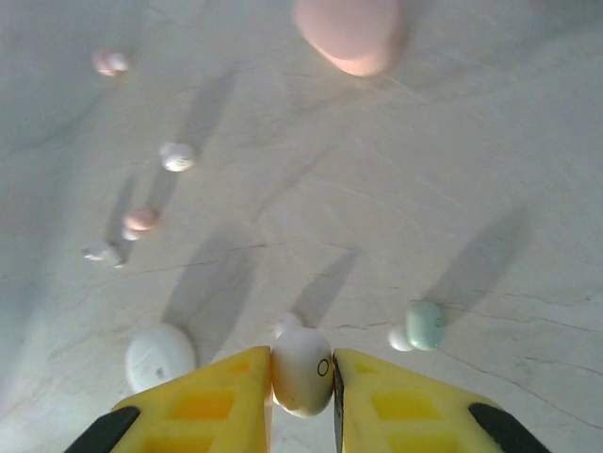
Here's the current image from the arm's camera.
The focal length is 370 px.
the spot at pixel [494, 118] or the closed white case at [161, 357] nearer to camera
Use a full sentence.
=> Looking at the spot at pixel [494, 118] and the closed white case at [161, 357], what sits nearer the lens is the spot at pixel [494, 118].
What is the distance between the camera and the pink pebble case at [349, 32]? Use a full sentence.
=> The camera sees the pink pebble case at [349, 32] at a depth of 175 mm.
distance camera the spot at pixel [87, 321]
Use a full sentence.
=> The spot at pixel [87, 321] sits 290 mm from the camera.
checking depth order, the table at [490, 189] or the loose earbuds at [176, 156] nearer the camera? Use a full sentence.
=> Of the two, the table at [490, 189] and the loose earbuds at [176, 156], the one nearest the camera is the table.
